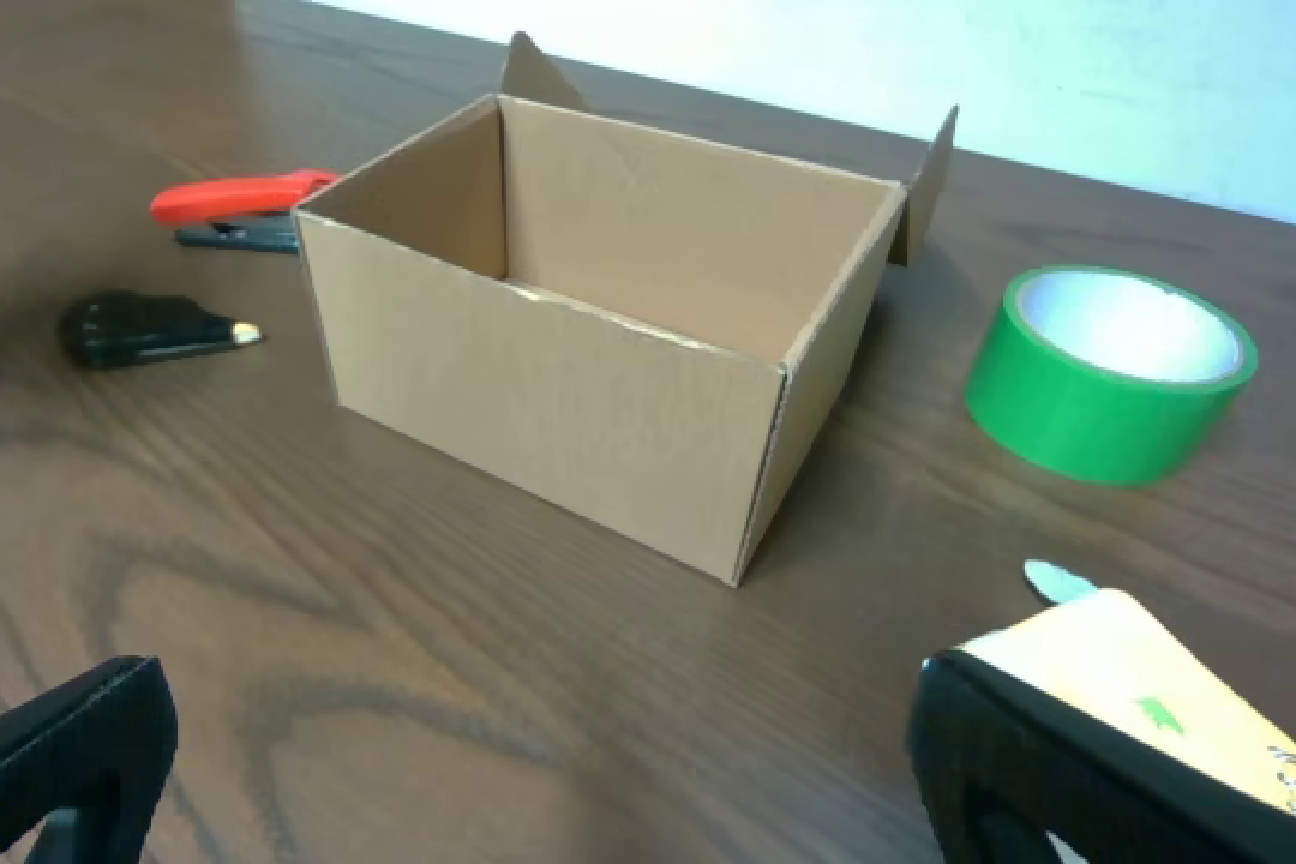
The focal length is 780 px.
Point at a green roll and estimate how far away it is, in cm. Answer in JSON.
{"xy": [1095, 423], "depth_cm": 29.7}
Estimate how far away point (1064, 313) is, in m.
0.343
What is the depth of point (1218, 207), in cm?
48.2
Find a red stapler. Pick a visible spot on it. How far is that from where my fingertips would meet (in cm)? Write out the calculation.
Where the fingertips would meet: at (533, 715), depth ≈ 9.5 cm
Red stapler: at (231, 214), depth ≈ 44.2 cm
Forward = object depth - fingertip depth = 44.2 - 9.5 = 34.7 cm
Right of the fingertips ≈ -17.3 cm
Down from the fingertips ≈ -15.7 cm
Straight-line distance = √(forward² + right² + down²) = √(34.7² + (-17.3)² + (-15.7)²) = 41.8 cm
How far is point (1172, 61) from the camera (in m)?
0.459
